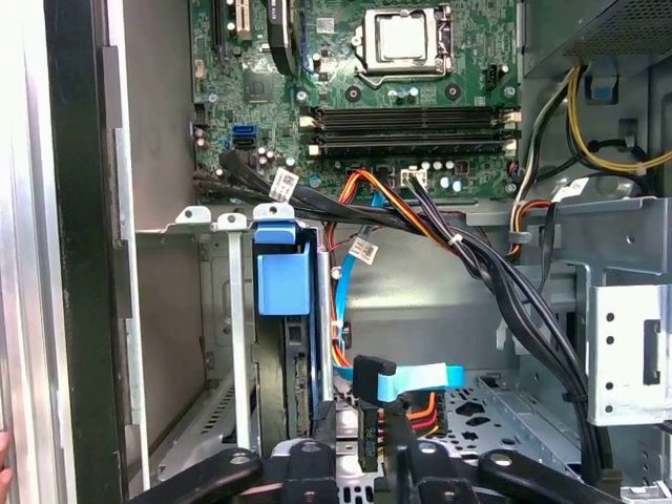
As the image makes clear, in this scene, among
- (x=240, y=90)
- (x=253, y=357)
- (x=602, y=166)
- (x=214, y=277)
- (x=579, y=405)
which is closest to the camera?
(x=253, y=357)

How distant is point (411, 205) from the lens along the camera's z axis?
11.94 inches

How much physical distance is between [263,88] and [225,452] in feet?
0.884

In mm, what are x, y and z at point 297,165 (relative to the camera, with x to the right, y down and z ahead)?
(-29, -68, 311)

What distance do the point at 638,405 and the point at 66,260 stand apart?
243 millimetres

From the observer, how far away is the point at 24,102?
0.326 meters

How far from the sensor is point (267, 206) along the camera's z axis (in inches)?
6.91

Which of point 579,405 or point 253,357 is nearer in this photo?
point 253,357

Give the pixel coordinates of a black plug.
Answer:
[370, 383]

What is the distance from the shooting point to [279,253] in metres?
0.181

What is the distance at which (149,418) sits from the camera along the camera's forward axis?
0.212 metres

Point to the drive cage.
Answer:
(226, 316)

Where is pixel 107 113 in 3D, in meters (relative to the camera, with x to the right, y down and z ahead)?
(-0.089, -0.056, 0.161)

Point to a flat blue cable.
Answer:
(425, 379)

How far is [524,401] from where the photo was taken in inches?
11.86

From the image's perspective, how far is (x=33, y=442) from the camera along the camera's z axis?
343 millimetres

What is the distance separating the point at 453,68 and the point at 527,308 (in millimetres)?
183

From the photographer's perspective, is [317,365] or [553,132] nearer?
[317,365]

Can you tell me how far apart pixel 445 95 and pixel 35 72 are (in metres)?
0.321

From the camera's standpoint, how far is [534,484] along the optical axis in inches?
3.78
